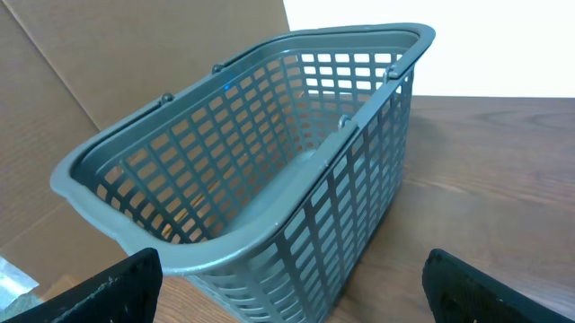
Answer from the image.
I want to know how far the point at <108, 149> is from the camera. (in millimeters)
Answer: Maybe 361 millimeters.
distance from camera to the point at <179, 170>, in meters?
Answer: 0.443 meters from the camera.
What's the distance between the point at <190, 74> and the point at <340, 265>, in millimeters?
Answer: Around 470 millimeters.
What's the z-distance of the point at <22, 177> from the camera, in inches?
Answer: Its depth is about 16.2 inches.
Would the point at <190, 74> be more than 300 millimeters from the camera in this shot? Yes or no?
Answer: yes
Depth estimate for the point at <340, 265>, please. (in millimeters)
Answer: It's 352 millimeters away.
